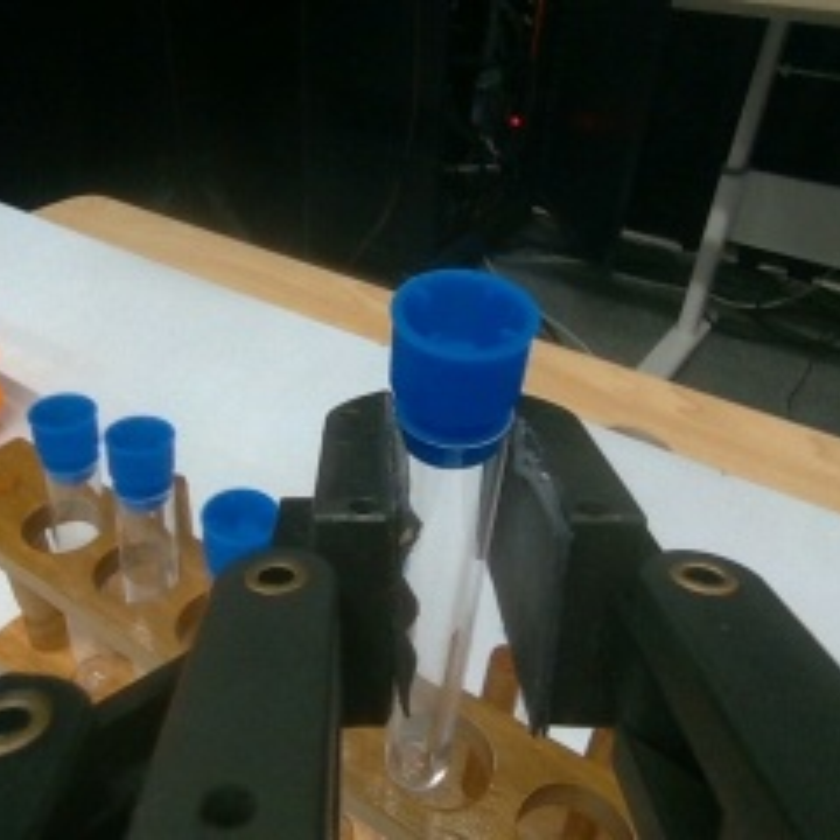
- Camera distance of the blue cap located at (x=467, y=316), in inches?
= 2.9
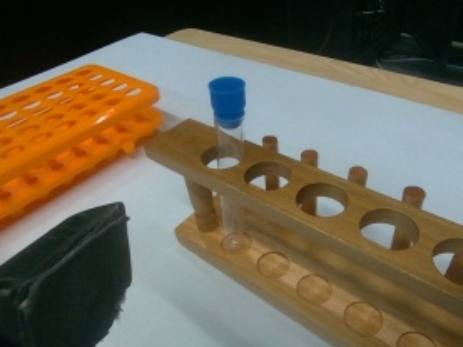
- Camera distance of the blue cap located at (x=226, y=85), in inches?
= 6.3
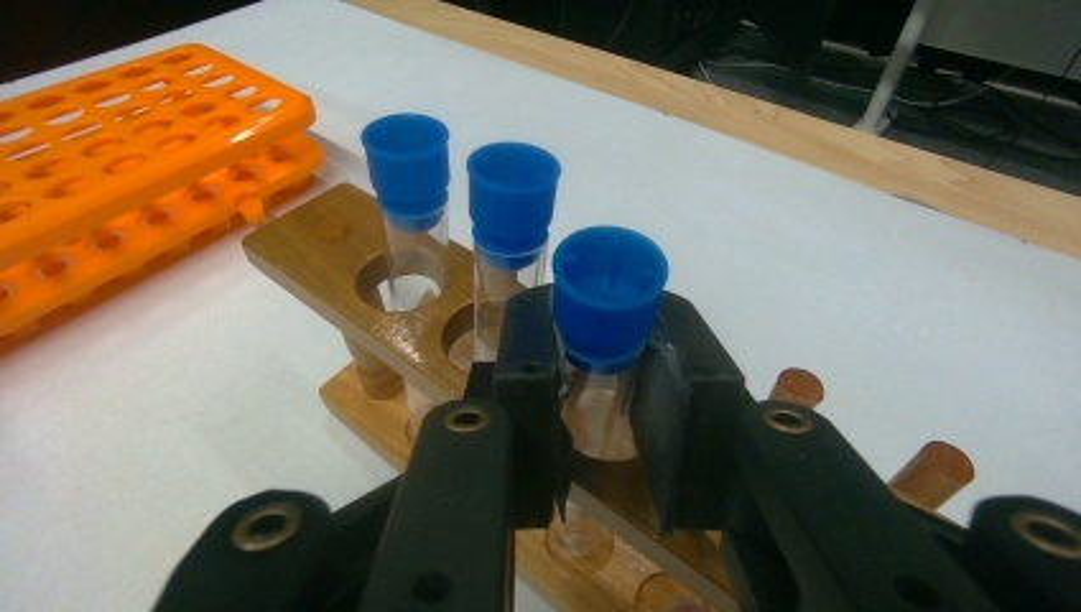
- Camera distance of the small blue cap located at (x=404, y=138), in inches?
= 4.1
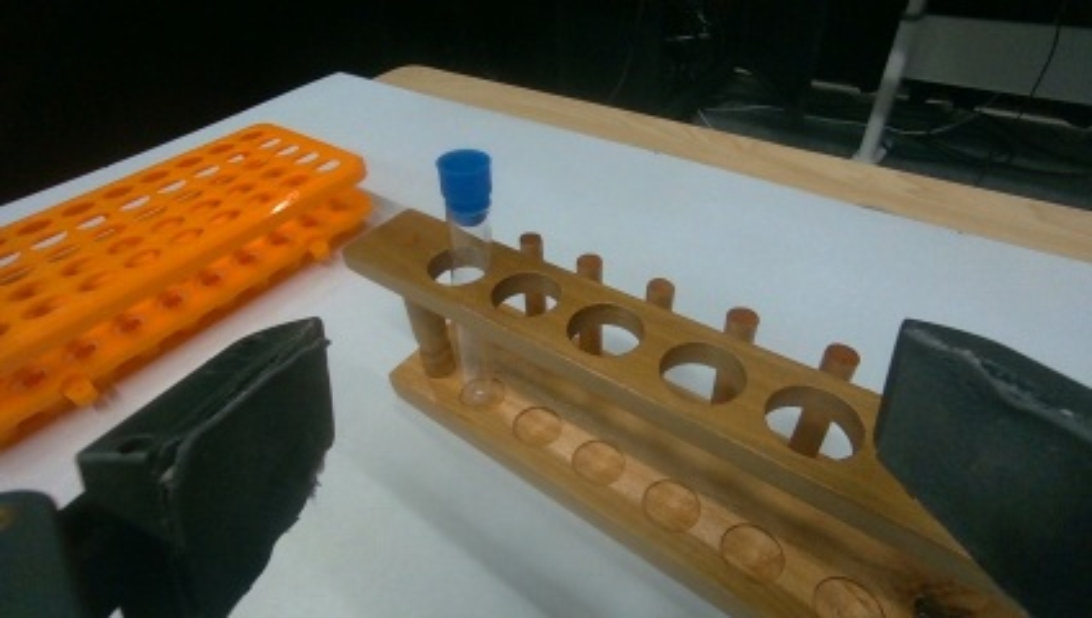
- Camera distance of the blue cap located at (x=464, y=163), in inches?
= 6.5
